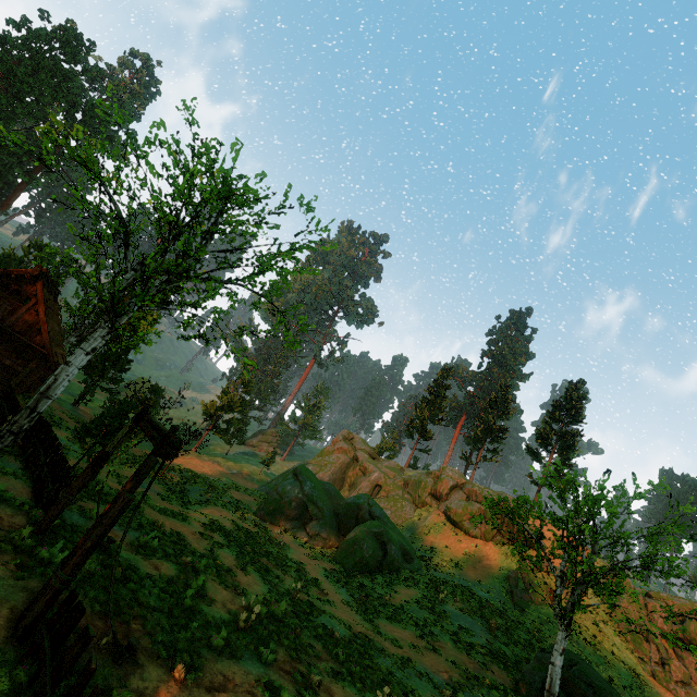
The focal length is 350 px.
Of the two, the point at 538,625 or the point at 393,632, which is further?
the point at 538,625

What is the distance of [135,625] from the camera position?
7508mm

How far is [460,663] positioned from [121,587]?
1496cm

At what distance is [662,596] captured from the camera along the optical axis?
85.7ft

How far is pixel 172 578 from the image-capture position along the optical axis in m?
10.4

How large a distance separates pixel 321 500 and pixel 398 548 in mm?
6950

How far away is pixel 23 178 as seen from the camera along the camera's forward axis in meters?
55.7

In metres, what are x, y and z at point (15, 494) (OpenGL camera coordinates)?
(-9.35, -4.12, -9.80)

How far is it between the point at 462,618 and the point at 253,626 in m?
14.9

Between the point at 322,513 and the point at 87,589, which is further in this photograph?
the point at 322,513

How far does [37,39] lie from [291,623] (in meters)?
81.7

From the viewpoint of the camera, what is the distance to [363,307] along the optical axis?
2985 inches

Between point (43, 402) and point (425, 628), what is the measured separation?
792 inches

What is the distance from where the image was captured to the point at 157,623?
7.97 metres

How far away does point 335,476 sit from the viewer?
132 ft

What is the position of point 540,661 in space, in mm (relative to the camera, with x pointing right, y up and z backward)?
(8420, -13715, -15266)

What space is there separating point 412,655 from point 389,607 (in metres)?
4.84

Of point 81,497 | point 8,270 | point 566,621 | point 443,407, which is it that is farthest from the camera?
point 443,407

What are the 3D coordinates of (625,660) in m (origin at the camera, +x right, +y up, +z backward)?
(17.46, -19.65, -21.95)

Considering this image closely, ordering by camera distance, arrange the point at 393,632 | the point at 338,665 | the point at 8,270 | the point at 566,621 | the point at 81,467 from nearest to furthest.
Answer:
the point at 338,665, the point at 566,621, the point at 393,632, the point at 81,467, the point at 8,270

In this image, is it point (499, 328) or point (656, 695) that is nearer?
point (656, 695)

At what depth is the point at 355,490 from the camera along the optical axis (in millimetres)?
37938

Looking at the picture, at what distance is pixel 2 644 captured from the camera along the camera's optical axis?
17.8ft
